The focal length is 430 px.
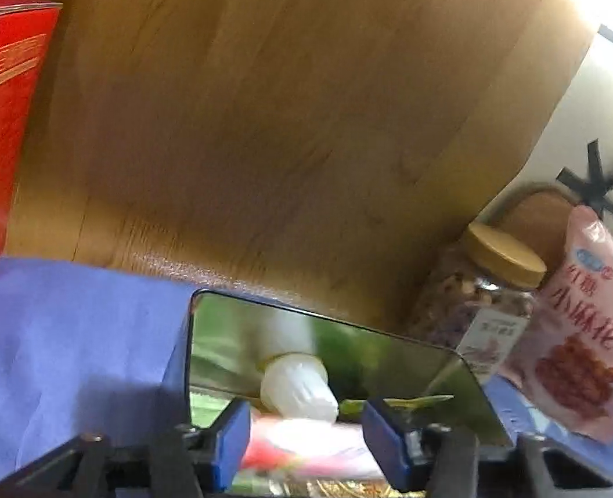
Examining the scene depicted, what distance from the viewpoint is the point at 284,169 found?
13.68 inches

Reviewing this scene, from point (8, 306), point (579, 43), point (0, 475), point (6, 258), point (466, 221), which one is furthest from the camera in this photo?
point (466, 221)

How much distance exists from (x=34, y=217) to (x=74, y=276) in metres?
0.07

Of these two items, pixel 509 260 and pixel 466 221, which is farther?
pixel 466 221

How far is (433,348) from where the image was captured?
0.979ft

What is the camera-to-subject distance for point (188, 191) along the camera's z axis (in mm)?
343

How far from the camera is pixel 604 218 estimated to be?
1.500 ft

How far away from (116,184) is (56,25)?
0.14 metres

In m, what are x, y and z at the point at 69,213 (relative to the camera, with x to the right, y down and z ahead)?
(-0.196, -0.034, 0.321)

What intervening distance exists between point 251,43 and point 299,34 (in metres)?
0.03

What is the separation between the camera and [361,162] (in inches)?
13.99

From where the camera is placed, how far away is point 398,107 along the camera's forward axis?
0.33 metres

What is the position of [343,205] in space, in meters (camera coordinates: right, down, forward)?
(0.032, -0.038, 0.380)

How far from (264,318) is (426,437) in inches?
6.68

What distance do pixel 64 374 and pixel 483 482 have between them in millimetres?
232

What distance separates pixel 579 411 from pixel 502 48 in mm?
406

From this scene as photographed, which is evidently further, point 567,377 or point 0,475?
point 567,377

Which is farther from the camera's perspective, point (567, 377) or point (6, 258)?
point (567, 377)

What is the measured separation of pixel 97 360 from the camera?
0.24 meters

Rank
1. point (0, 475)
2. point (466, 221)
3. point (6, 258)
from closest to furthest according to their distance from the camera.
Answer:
point (0, 475)
point (6, 258)
point (466, 221)

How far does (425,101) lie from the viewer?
1.072 ft

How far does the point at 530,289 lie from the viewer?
35.9 cm

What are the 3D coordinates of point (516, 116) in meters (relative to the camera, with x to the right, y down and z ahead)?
(0.186, -0.124, 0.344)
